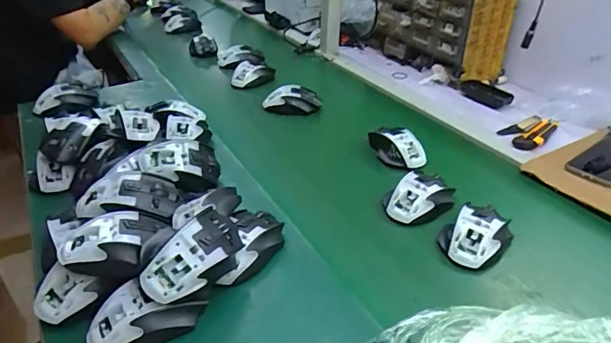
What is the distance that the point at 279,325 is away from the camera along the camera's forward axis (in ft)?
1.533

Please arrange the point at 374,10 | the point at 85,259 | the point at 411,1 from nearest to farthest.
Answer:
1. the point at 85,259
2. the point at 411,1
3. the point at 374,10

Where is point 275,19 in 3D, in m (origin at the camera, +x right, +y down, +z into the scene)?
(-0.102, -0.524, 1.511)

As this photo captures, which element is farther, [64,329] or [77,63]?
[77,63]

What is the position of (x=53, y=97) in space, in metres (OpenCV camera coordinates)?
(-0.510, -0.150, 0.890)

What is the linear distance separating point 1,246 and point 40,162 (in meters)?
1.306

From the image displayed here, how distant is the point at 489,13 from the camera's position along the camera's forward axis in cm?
92.9

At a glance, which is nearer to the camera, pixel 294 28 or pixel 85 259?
pixel 85 259

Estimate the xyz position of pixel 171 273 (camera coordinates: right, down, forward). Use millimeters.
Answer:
(-135, 102, 443)

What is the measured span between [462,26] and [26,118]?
908 mm

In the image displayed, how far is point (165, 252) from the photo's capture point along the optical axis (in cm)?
43.4

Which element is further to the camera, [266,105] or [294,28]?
[294,28]

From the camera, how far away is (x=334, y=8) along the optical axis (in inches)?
45.56

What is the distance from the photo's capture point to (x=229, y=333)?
0.452 meters

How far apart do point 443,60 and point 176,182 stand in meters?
0.687

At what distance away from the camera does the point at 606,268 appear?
23.58 inches

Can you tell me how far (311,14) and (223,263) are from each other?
948 mm

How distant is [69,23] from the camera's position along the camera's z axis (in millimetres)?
1416

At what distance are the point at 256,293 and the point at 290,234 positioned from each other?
10.1 centimetres

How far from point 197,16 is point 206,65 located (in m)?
0.359

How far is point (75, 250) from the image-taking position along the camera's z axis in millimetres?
452

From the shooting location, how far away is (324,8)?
121.1cm

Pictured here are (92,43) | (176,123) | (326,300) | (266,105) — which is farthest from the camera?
(92,43)
